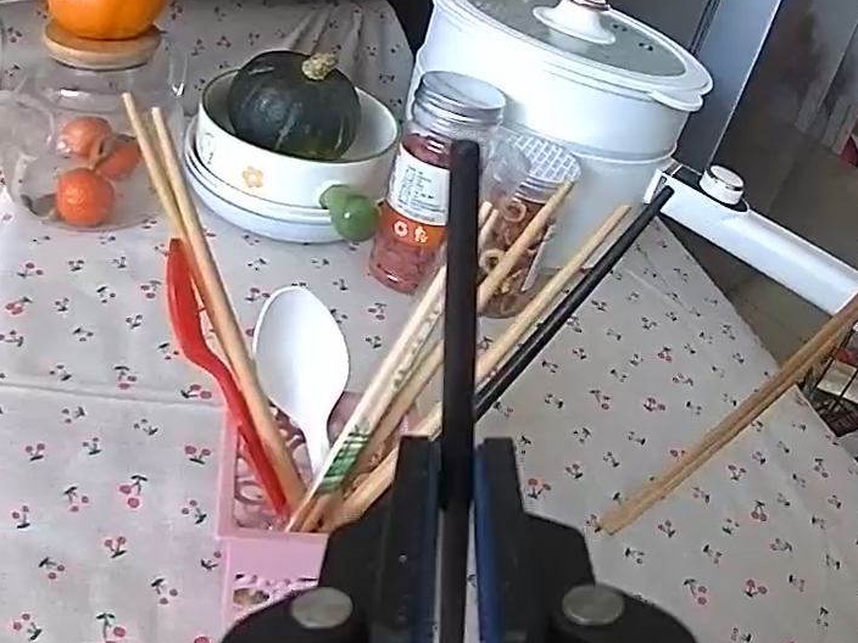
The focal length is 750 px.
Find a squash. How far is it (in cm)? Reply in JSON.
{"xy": [293, 101], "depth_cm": 50.2}
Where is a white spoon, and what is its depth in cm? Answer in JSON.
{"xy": [300, 348], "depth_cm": 27.4}
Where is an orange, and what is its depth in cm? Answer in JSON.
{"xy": [83, 195], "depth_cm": 45.9}
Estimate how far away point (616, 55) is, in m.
0.542
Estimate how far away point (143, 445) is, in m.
0.353
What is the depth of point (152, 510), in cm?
32.4
